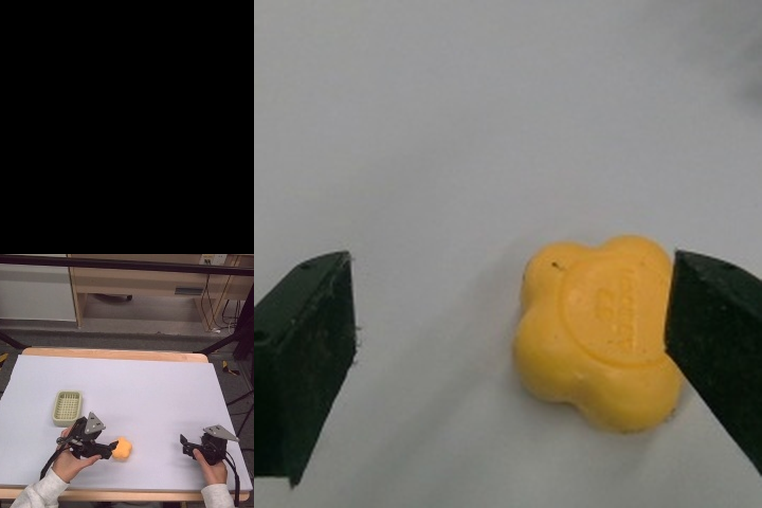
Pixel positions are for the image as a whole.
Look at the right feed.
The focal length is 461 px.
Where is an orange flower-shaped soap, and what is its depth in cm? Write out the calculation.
Pixel: (600, 331)
Endpoints: (586, 245), (603, 429)
Size in the image = sqrt((603 - 586)^2 + (429 - 245)^2) = 185 px
Real size: about 5.9 cm
Depth = focal length * real size / size in the image = 461 * 5.9 / 185 = 14.7 cm
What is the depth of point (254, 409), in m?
0.067
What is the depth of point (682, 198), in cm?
20.9
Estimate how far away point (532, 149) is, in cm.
22.4
